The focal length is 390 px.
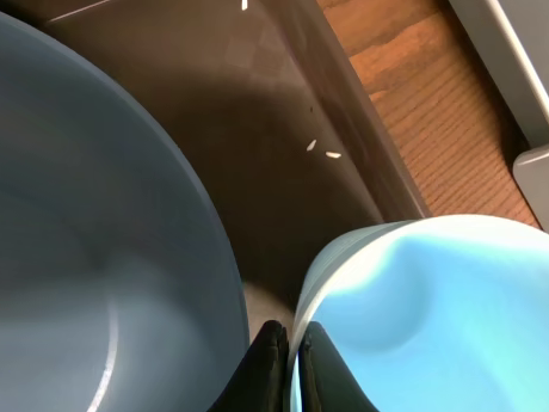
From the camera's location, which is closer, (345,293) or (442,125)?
(345,293)

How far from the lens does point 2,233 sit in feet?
0.465

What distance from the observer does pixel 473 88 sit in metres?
0.200

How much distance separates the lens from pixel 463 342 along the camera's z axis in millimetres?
131

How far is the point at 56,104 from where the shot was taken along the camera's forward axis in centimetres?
12.2

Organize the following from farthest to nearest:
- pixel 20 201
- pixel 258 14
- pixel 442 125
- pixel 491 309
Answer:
pixel 442 125, pixel 258 14, pixel 20 201, pixel 491 309

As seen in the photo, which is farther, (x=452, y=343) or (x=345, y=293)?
(x=345, y=293)

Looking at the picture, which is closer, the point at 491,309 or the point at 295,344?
the point at 295,344

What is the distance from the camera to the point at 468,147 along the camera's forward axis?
0.197 metres

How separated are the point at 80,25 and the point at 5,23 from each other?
56 millimetres

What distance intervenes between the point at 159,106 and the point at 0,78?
54mm

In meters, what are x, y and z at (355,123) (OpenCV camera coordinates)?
(0.036, -0.037, 0.172)

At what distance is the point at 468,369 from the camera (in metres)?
0.127

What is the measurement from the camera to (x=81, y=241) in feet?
0.483

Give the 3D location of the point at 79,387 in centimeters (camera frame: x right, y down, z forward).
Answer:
(-7.2, 6.7, 14.5)

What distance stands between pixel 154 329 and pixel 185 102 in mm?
90

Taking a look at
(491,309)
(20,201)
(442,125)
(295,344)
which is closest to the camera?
(295,344)

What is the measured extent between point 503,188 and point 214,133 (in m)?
0.153

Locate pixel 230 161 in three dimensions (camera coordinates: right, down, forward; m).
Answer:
(-0.018, -0.019, 0.164)

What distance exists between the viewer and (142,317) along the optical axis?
14.6 centimetres

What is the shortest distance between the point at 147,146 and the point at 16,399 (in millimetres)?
104

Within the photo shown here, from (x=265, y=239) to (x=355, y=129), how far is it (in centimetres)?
6.3

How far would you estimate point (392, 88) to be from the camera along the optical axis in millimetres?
188
